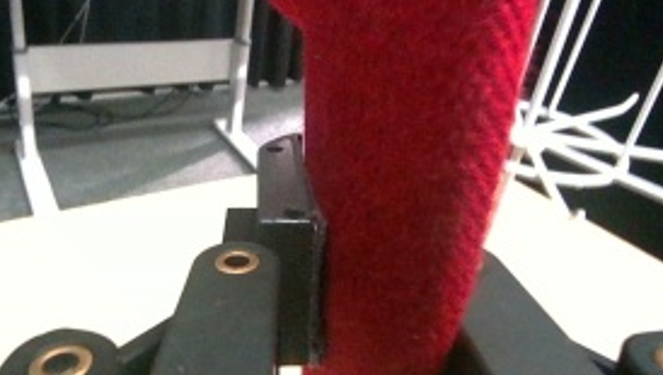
Query: From this vantage point, how far off is the surface at column 20, row 192? Roughly is fine. Answer in a sentence.
Result: The photo places the surface at column 20, row 192 at a depth of 1.4m.
Query: So how far away from us is the surface at column 37, row 175 in this picture? Roughly is fine. Answer in a sentence.
Result: Relative to the camera, the surface at column 37, row 175 sits at a depth of 1.5m.
Query: Estimate the camera's range to the surface at column 252, row 54. Roughly is fine. Answer in a sentence.
Result: Seen from the camera, the surface at column 252, row 54 lies at a depth of 2.4m.
Query: Say the depth of the surface at column 102, row 73. Roughly is fine. Answer in a sentence.
Result: Along the camera's viewing axis, the surface at column 102, row 73 is 1.6m out.
